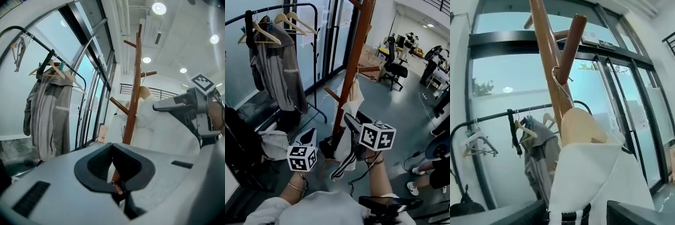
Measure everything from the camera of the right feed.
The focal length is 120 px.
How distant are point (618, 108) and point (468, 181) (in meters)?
1.782

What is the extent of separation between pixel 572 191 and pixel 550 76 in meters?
0.160

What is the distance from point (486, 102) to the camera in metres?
1.114

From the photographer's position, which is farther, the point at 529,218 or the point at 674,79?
the point at 674,79

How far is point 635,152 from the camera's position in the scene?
1.444 metres

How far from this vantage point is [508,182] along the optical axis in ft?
3.013

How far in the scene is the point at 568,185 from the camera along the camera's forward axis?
9.3cm

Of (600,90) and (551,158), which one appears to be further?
(600,90)

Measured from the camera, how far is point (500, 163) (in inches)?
37.61

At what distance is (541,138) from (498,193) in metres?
0.730

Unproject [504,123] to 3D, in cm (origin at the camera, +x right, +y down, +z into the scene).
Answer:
(-53.6, 8.8, 108.7)

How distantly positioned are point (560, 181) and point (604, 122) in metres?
1.484

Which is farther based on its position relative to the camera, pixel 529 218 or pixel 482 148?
pixel 482 148

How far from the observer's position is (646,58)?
250.0 cm

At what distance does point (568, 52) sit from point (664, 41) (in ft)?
16.076

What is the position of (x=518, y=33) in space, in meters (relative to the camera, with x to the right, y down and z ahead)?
(-0.543, -0.989, 1.406)

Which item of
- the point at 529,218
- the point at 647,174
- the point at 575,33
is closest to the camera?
the point at 529,218

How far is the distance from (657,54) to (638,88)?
145.1cm

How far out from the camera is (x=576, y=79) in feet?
5.101

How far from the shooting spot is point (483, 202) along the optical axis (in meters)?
0.708

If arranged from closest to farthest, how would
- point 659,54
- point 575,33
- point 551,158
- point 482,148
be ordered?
point 575,33 → point 551,158 → point 482,148 → point 659,54

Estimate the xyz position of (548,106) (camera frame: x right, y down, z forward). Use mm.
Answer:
(-99, -42, 892)

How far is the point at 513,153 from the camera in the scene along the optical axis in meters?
1.021
